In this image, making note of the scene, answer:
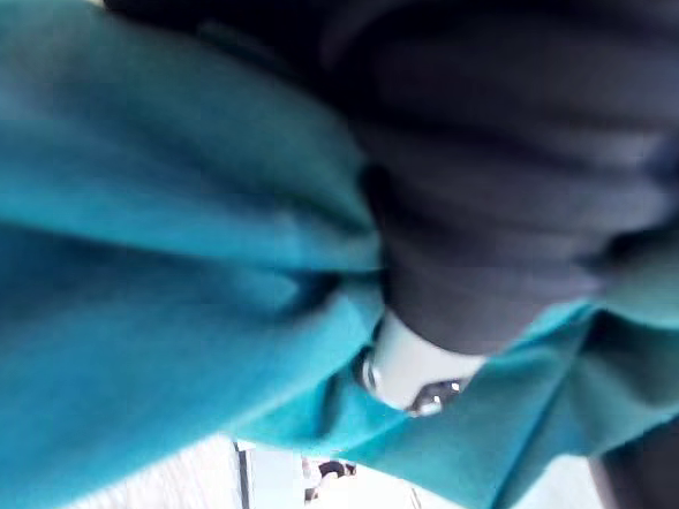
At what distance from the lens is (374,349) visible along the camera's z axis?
0.294 ft

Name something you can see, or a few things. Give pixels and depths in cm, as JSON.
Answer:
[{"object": "folds", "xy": [153, 261], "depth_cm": 5.7}]

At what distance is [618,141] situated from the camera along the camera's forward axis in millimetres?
54

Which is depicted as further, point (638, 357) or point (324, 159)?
point (638, 357)

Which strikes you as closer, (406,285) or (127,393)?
(127,393)

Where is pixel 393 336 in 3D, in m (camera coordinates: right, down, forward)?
(0.013, 0.020, 0.084)

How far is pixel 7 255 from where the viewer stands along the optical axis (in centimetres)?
4.6

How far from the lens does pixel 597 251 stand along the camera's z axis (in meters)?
0.060

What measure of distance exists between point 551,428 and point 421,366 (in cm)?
5.0

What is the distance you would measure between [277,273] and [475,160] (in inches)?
1.57

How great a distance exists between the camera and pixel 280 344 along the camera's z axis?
0.064 meters

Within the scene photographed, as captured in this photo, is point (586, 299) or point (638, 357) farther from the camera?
point (638, 357)

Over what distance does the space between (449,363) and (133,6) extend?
4.03 inches

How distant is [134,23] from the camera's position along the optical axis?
6.6 centimetres

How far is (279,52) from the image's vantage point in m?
0.064

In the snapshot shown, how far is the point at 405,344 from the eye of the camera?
0.273ft

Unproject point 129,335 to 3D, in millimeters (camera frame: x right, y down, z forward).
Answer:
(-31, 12, 53)
